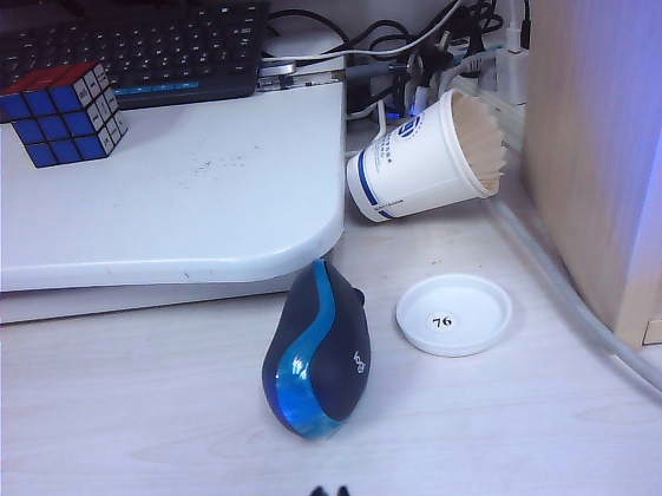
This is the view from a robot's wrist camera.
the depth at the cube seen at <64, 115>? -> Approximately 39.7 centimeters.
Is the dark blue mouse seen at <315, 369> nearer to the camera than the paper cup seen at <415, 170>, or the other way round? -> The dark blue mouse.
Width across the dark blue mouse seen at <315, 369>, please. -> Approximately 4.7 centimeters.
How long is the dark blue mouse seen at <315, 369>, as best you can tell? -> Approximately 8.1 centimeters.
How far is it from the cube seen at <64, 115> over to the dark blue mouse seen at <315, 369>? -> Approximately 30.8 centimeters.
